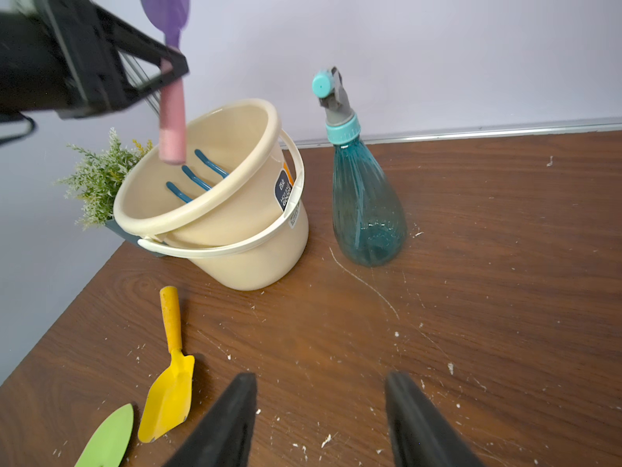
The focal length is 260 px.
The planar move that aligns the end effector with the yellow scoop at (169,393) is eighteen centimetres left and twenty-four centimetres down.
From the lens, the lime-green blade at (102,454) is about thirty-three centimetres away.
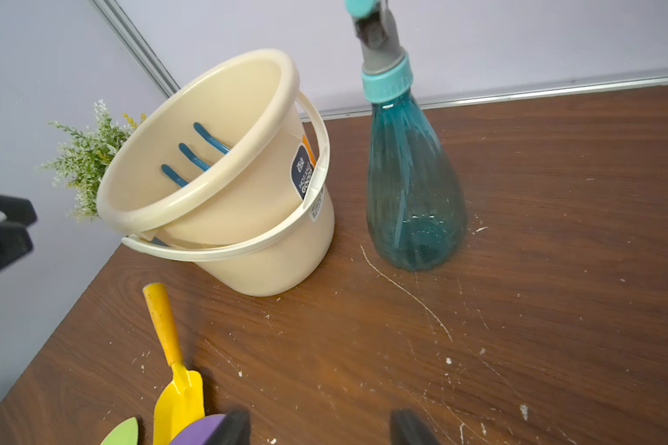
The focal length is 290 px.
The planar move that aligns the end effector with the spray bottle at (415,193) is nine centimetres right and three centimetres up.
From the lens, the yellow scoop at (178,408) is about thirty-three centimetres away.
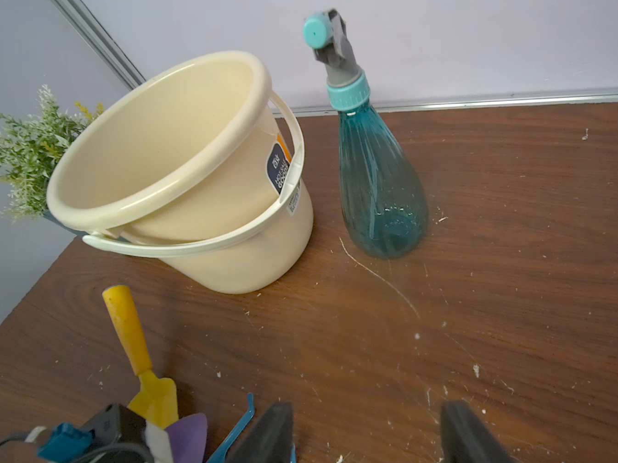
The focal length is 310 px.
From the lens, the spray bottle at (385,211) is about thirty-one centimetres away.
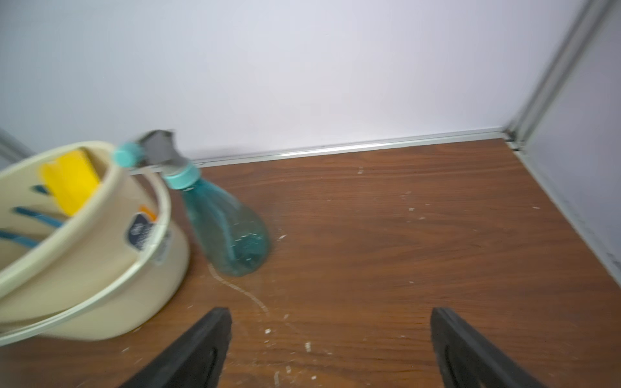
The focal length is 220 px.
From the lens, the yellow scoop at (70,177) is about thirty centimetres away.
